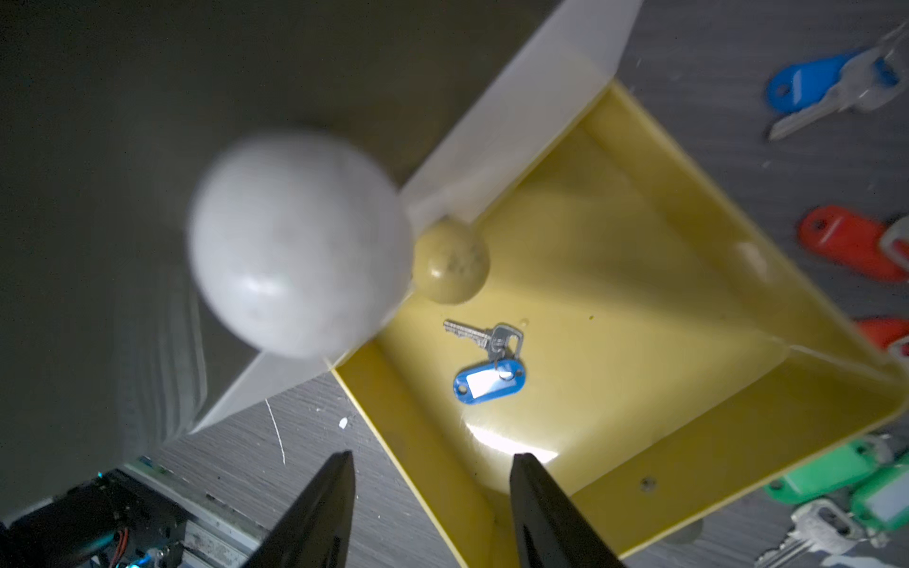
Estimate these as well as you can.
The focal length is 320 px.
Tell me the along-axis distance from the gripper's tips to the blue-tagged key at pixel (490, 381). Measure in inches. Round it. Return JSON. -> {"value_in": 4}
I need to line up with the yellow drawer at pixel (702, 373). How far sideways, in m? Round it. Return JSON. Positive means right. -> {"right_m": 0.15}
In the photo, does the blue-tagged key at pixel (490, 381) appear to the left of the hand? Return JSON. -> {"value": false}
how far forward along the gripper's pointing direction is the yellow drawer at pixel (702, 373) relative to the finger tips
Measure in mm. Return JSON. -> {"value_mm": 79}
